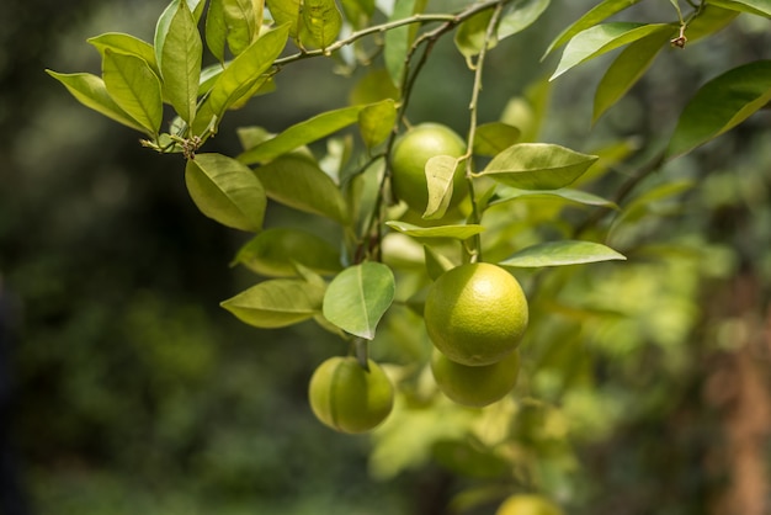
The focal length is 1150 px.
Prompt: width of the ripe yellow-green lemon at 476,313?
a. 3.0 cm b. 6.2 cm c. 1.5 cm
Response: b.

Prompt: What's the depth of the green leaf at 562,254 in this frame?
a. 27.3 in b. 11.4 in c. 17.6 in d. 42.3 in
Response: a.

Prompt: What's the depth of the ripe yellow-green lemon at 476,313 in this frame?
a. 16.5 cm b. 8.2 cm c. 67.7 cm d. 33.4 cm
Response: c.

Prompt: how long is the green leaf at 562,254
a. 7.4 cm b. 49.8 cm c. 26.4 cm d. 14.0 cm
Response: a.

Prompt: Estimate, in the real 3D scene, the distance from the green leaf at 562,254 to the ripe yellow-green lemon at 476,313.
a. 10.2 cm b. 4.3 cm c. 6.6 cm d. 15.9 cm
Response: c.

